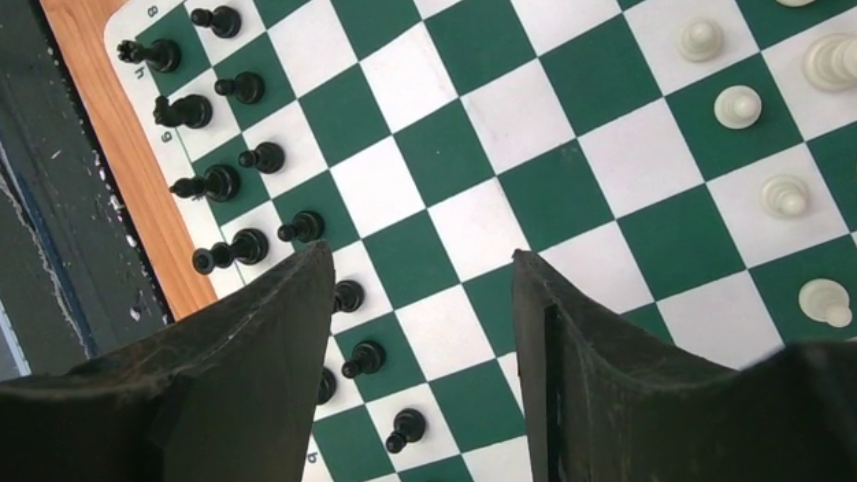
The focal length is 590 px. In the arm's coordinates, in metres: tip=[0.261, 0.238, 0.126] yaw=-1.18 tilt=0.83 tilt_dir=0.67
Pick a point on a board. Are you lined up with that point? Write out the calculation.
Board: at (483, 110)
Spot straight below the gripper: (507, 209)
Gap right in the image: about -0.009 m
Gap up in the image: about 0.043 m
Image right, in the arm's axes = (cos(yaw), sin(yaw)) = (cos(-1.18), sin(-1.18)) = (0.381, -0.925)
Image up, in the arm's axes = (-sin(yaw), cos(yaw)) = (0.925, 0.381)
Move = gap right * image right + gap up * image up = -0.009 * (0.381, -0.925) + 0.043 * (0.925, 0.381) = (0.036, 0.025) m
Target = tip + move = (0.261, 0.238) + (0.036, 0.025) = (0.297, 0.263) m
Length of the move = sqrt(0.036^2 + 0.025^2) = 0.044 m
Lined up (within 0.02 m)? 0.044 >= 0.02, so no
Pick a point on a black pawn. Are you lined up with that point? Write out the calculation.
Black pawn: at (411, 425)
Spot straight below the gripper: (507, 209)
Gap right in the image: about -0.046 m
Gap up in the image: about -0.103 m
Image right, in the arm's axes = (cos(yaw), sin(yaw)) = (cos(-1.18), sin(-1.18)) = (0.381, -0.925)
Image up, in the arm's axes = (-sin(yaw), cos(yaw)) = (0.925, 0.381)
Move = gap right * image right + gap up * image up = -0.046 * (0.381, -0.925) + (-0.103) * (0.925, 0.381) = (-0.113, 0.003) m
Target = tip + move = (0.261, 0.238) + (-0.113, 0.003) = (0.148, 0.241) m
Length of the move = sqrt((-0.113)^2 + 0.003^2) = 0.113 m
Lined up (within 0.02 m)? 0.113 >= 0.02, so no
